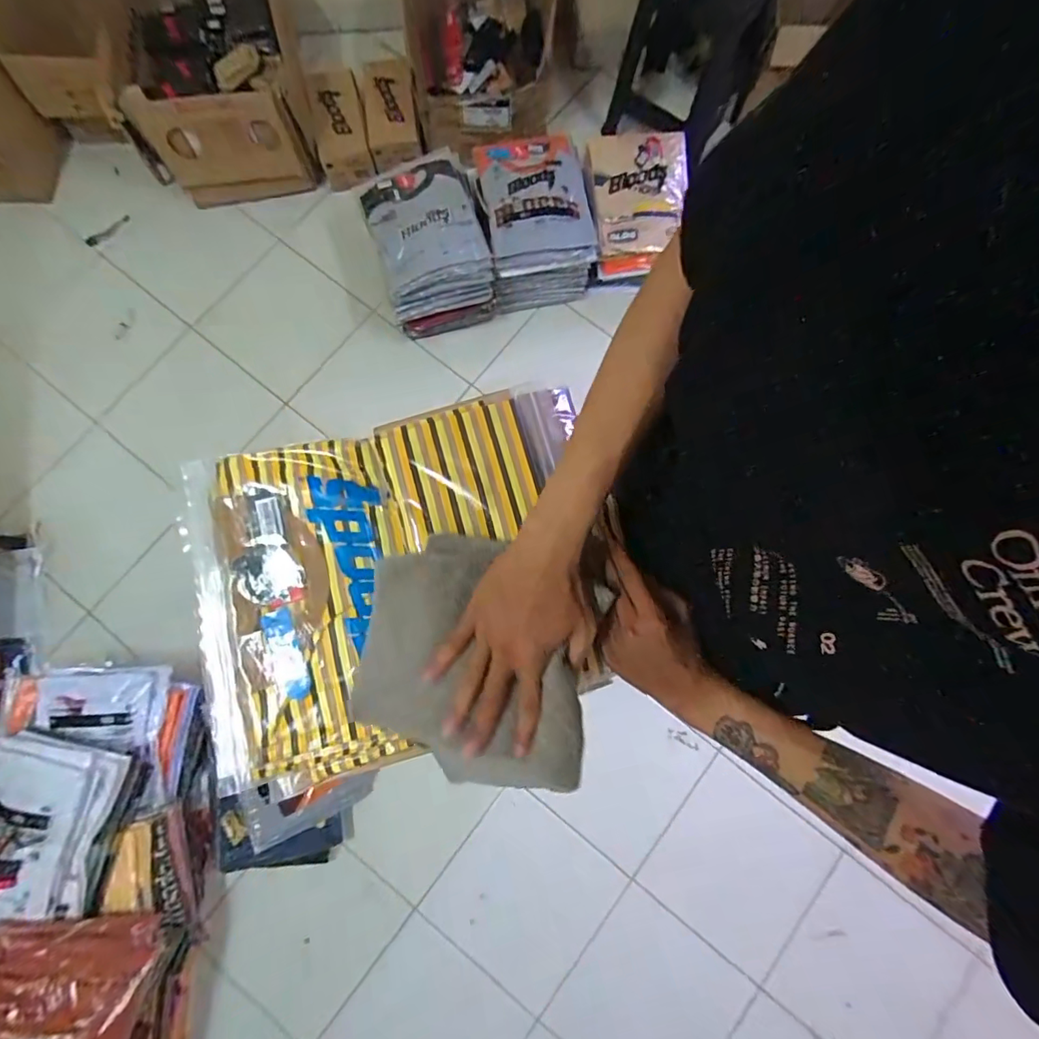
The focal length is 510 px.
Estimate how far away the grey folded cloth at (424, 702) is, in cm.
44.1
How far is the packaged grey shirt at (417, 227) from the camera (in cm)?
135.1
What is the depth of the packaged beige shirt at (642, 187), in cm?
142.0
